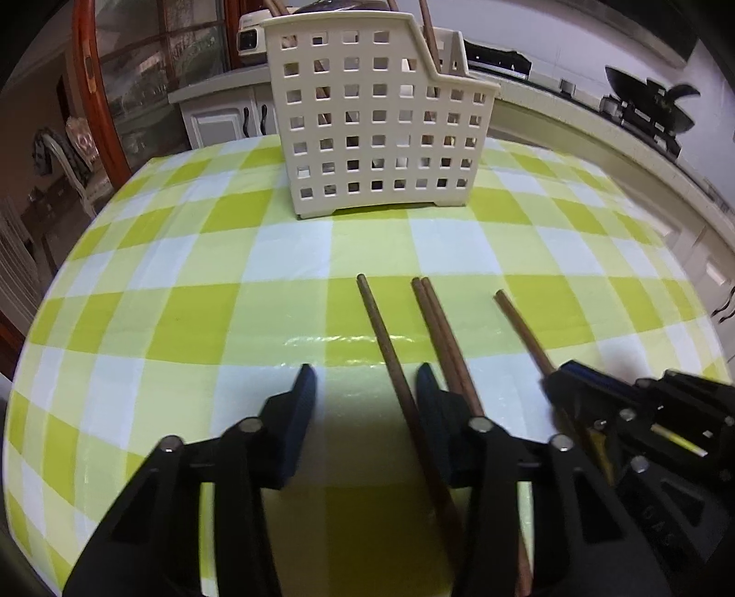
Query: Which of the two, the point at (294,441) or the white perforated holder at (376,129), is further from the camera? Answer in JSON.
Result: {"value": "white perforated holder at (376,129)"}
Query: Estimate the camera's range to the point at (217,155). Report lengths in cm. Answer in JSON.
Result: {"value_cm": 30.6}
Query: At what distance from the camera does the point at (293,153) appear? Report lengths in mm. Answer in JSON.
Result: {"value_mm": 159}
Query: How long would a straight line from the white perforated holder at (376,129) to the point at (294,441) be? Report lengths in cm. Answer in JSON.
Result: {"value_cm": 17.3}
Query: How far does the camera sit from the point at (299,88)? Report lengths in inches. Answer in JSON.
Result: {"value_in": 4.9}
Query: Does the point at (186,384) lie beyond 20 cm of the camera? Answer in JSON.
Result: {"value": false}
